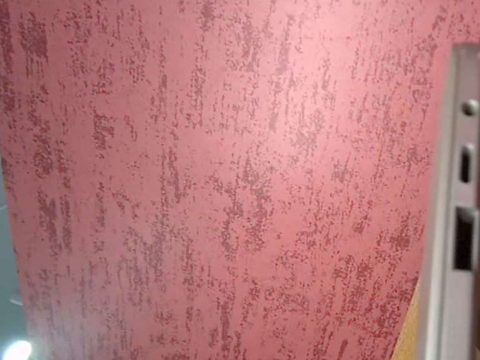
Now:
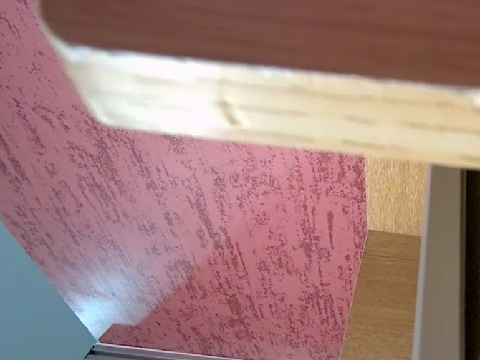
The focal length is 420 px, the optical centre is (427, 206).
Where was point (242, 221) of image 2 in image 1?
[259, 331]
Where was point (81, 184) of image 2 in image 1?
[120, 265]
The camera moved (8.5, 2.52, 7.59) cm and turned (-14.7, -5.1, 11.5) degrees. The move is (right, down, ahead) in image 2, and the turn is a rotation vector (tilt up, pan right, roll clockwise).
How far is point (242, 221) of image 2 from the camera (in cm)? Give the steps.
In image 1: (259, 331)
Lens distortion: small, but non-square pixels can throw off triangulation
Depth ≈ 54.7 cm
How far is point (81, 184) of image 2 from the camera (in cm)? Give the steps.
In image 1: (120, 265)
Lens distortion: small
Corrected for the turn = (120, 265) rotated by (14.7, 5.1, -11.5) degrees = (185, 209)
Shift in x = 185 - 81 = 104 px
Pixels from centre = 185 - 427 = -242 px
Depth = (focal length * move right - pixels from centre * move ahead) / shift = (420 * 8.5 - (-242) * 7.59) / 104 = (3570 - (-1836.78)) / 104 = 5406.78 / 104 = 52.0 cm
